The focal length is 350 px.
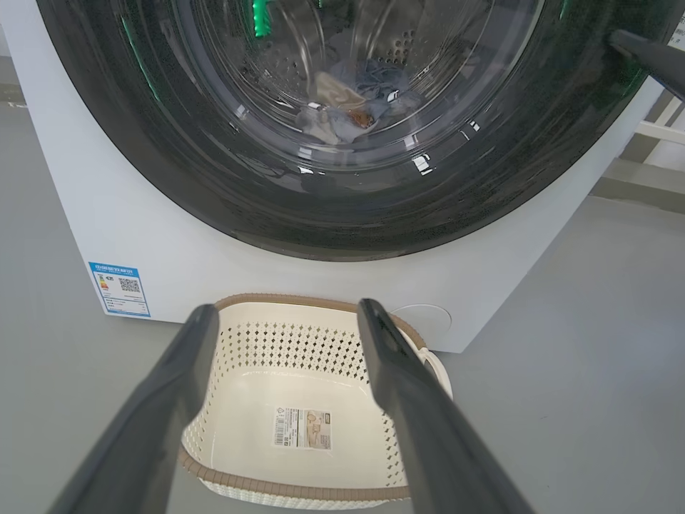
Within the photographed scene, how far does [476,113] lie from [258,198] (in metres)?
0.223

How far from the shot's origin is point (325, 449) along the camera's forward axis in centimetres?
46.4

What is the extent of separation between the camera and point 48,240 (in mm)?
599

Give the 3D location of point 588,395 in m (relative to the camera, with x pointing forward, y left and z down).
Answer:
(0.633, -0.410, 0.233)

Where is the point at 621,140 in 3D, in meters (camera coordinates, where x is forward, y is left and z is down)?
(0.358, -0.267, -0.113)

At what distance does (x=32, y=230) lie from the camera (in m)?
0.609

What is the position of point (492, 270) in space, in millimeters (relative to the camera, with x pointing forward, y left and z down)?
(475, -190, 18)

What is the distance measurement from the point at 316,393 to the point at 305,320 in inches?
4.76

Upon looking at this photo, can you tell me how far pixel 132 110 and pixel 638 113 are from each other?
45.4 centimetres

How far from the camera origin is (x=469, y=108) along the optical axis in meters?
0.342

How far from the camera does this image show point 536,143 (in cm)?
32.2

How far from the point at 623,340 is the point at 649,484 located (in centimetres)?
29.1

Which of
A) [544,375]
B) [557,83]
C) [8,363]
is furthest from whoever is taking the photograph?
[544,375]

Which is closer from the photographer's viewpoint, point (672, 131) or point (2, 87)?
point (2, 87)

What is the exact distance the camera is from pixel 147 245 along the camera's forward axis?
0.411 meters

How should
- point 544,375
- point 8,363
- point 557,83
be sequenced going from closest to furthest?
point 557,83 < point 8,363 < point 544,375

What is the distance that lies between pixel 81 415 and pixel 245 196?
370 mm

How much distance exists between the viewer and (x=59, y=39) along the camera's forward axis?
0.230 meters

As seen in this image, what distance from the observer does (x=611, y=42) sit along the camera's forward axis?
0.266 m

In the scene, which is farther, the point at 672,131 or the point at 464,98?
the point at 672,131

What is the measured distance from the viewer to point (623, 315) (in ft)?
2.669

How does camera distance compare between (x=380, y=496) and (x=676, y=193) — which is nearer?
(x=380, y=496)

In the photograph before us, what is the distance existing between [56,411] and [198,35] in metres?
0.487
